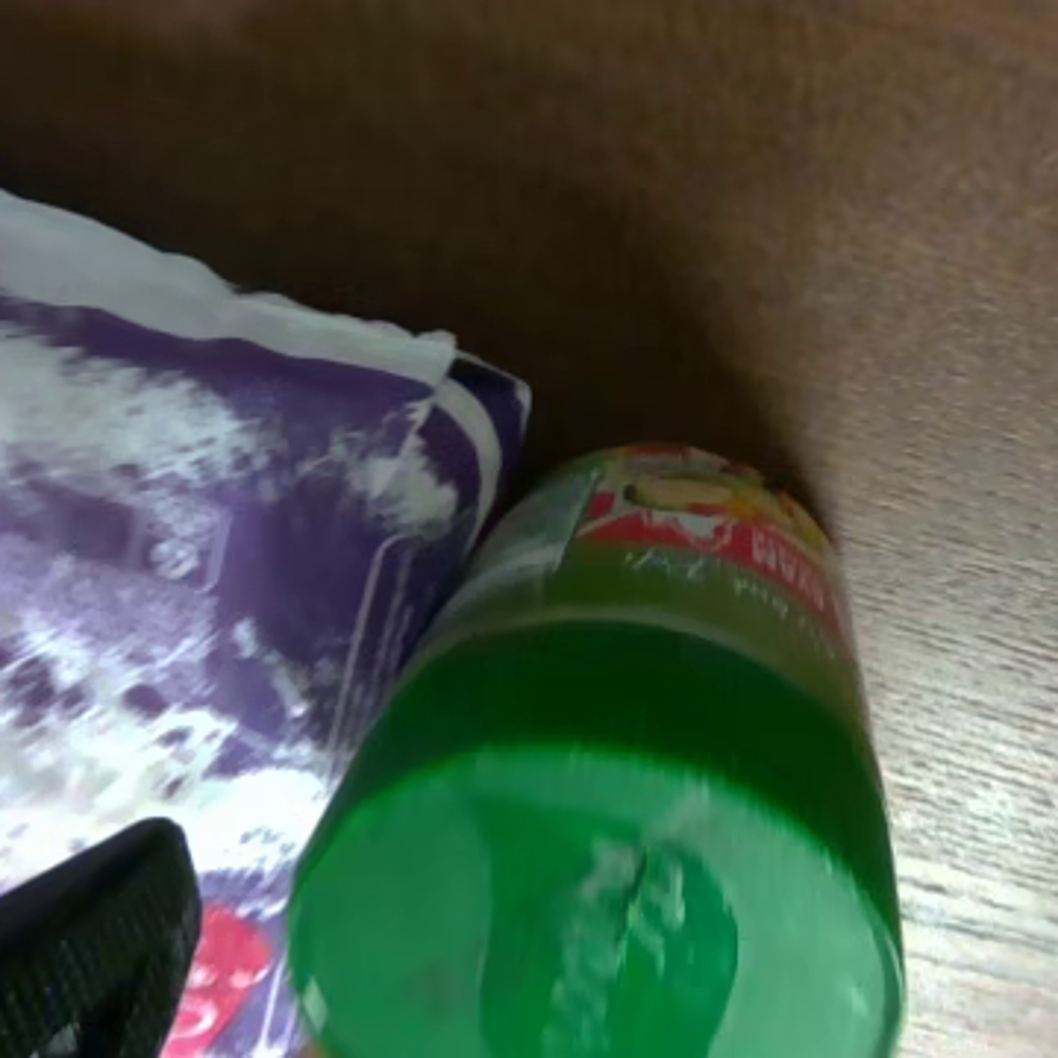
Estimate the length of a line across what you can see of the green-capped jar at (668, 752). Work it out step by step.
Actual size: about 5.6 cm
Edge pixels: (360, 752), (871, 752)
Size in pixels = 871 - 360 = 511 px
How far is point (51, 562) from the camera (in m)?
0.115
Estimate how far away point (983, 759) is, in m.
0.182
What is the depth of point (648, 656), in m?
0.098
